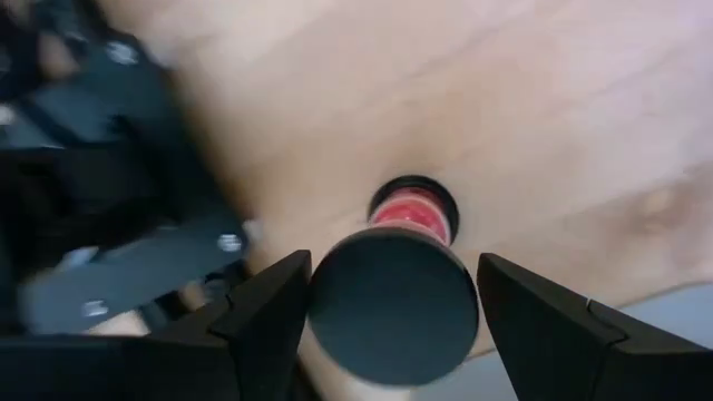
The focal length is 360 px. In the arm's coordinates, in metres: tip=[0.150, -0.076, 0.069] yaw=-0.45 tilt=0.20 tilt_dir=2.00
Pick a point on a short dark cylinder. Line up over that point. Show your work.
Short dark cylinder: pixel (392, 301)
Where the gripper would land: (393, 267)
Error right in the image ~ 0.001 m
Error up in the image ~ -0.004 m
Image right, in the arm's axes = (cos(yaw), sin(yaw)) = (cos(-0.45), sin(-0.45)) = (0.900, -0.435)
Image up, in the arm's axes = (-sin(yaw), cos(yaw)) = (0.435, 0.900)
Move = error right * image right + error up * image up = 0.001 * (0.900, -0.435) + (-0.004) * (0.435, 0.900) = (-0.001, -0.004) m
New position = tip + move = (0.150, -0.076) + (-0.001, -0.004) = (0.149, -0.080) m
Length of the move = sqrt((-0.001)**2 + (-0.004)**2) = 0.004 m
Lined up already (within 0.02 m)? 0.004 < 0.02, so yes
